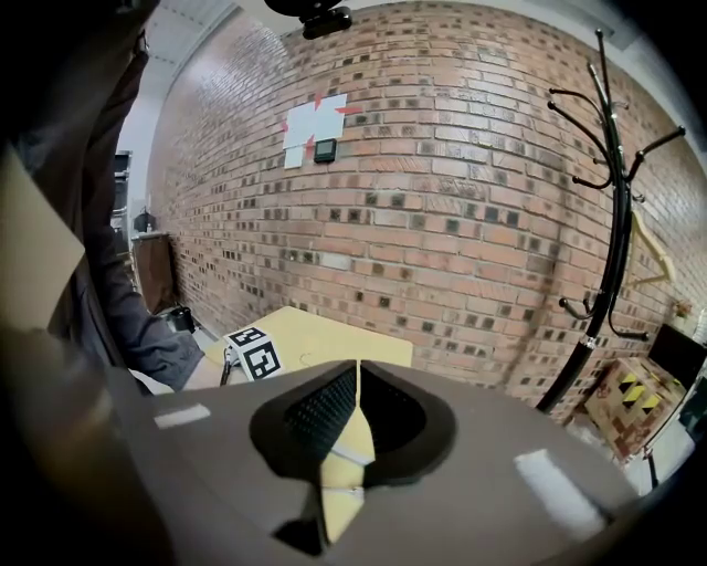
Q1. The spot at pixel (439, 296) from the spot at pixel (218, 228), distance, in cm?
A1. 127.8 centimetres

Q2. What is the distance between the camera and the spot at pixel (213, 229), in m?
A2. 0.901 metres

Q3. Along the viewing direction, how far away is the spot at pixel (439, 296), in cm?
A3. 53.1 centimetres

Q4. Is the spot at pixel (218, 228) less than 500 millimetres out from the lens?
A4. nope

